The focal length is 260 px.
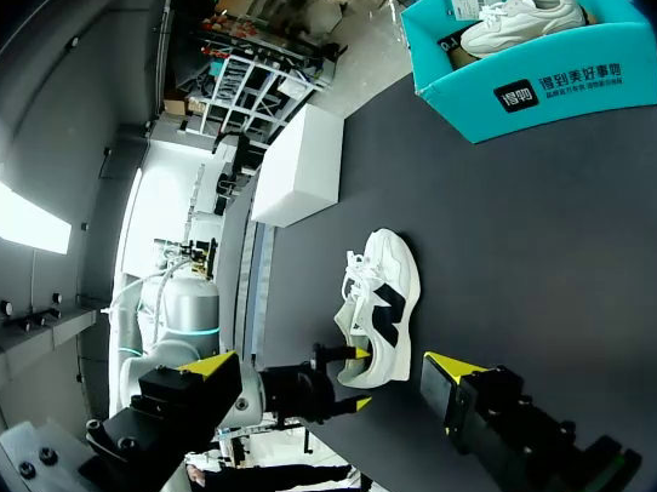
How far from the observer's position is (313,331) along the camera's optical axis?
0.698 metres

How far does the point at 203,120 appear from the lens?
3903mm

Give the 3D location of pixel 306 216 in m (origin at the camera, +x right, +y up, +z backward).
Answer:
(-0.074, 0.099, -0.840)

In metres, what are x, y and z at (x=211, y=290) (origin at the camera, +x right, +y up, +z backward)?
(-0.186, -0.068, -0.370)

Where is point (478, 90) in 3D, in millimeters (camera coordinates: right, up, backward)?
(194, 210, -247)

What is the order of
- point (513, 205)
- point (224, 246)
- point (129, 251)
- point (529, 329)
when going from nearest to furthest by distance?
point (529, 329)
point (513, 205)
point (224, 246)
point (129, 251)

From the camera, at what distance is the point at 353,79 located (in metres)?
2.431

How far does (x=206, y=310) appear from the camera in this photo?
1.149ft

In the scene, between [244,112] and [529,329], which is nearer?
[529,329]

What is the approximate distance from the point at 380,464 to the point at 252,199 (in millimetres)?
1613

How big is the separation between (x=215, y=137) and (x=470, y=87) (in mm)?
5190

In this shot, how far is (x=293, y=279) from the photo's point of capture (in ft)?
2.833

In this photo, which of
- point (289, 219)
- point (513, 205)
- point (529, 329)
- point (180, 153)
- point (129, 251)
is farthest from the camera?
point (180, 153)

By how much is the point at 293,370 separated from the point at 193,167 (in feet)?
16.024

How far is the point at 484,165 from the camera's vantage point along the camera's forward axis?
13.70 inches

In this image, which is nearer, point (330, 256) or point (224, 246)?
point (330, 256)

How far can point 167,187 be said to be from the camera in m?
3.912

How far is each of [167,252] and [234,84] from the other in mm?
2855

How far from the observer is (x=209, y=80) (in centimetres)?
287.6

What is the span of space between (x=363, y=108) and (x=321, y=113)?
0.127 m

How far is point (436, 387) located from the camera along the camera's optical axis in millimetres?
83

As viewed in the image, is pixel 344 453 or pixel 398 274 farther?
pixel 344 453

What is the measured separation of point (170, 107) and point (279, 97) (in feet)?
6.972
